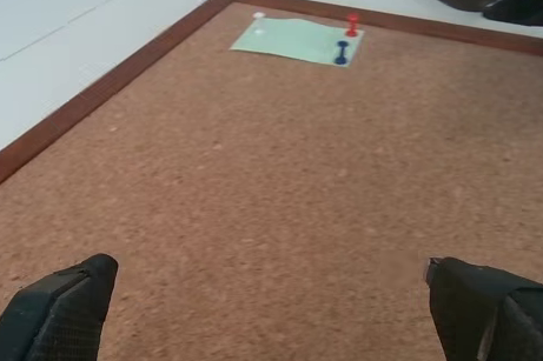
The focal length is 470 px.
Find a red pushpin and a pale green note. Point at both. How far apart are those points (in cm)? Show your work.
Red pushpin: pixel (351, 32), depth ≈ 29.3 cm
Pale green note: pixel (304, 40), depth ≈ 29.4 cm
Offset across the image ≈ 3.0 cm
Depth offset = 29.4 − 29.3 = 0.1 cm
Straight-line distance = √(offset across the image² + depth offset²) = √(3.0² + 0.1²) = 3.0 cm
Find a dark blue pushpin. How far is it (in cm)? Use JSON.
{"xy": [340, 60], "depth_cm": 27.2}
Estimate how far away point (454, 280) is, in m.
0.091
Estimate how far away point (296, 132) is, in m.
0.227
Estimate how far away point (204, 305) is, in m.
0.162
